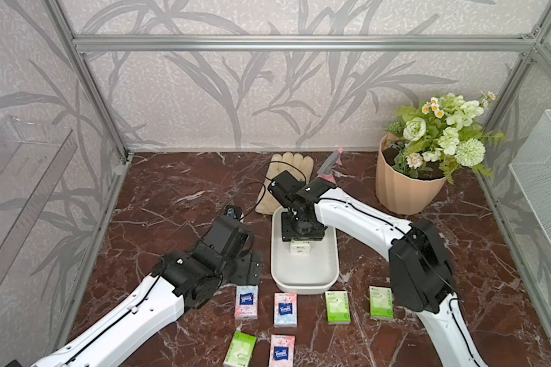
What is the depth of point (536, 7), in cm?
91.1
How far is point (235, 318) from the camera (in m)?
0.871
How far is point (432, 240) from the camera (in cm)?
58.6
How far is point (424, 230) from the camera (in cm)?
58.3
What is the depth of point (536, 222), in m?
0.812
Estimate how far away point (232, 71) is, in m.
1.049
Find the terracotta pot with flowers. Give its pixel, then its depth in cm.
(428, 143), 87.5 cm
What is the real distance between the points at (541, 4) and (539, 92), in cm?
21.6
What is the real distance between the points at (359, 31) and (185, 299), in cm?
78.6
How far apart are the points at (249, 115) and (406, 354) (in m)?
0.786
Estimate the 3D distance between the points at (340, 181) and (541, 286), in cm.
59.7
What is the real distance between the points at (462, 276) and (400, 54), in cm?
60.9
